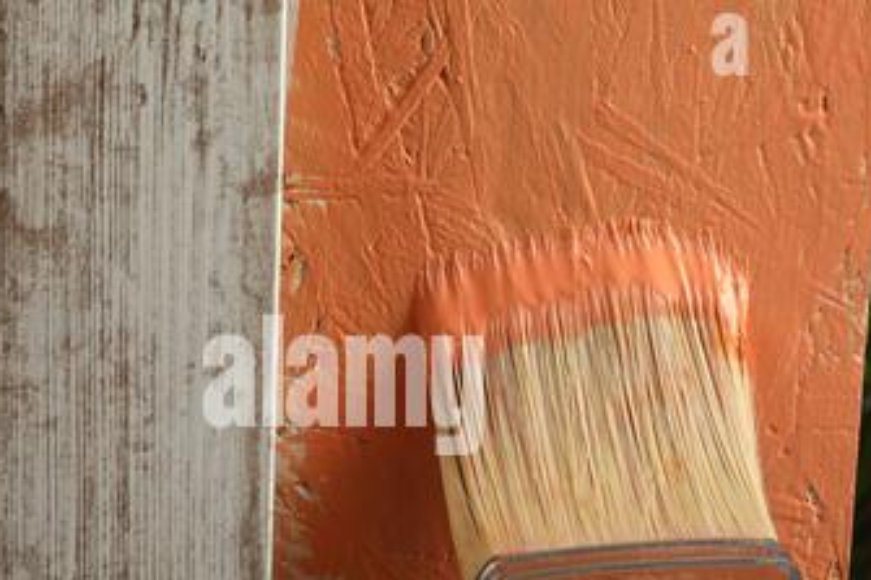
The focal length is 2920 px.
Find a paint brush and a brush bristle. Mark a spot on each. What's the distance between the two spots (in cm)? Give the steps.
Paint brush: pixel (622, 503), depth ≈ 61.6 cm
Brush bristle: pixel (609, 430), depth ≈ 62.4 cm
Offset across the image ≈ 1.5 cm
Depth offset = 62.4 - 61.6 = 0.8 cm
Total distance = √(offset across the image² + depth offset²) = √(1.5² + 0.8²) = 1.7 cm
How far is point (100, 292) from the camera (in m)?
0.613
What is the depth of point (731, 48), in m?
0.632
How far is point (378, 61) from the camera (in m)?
0.625
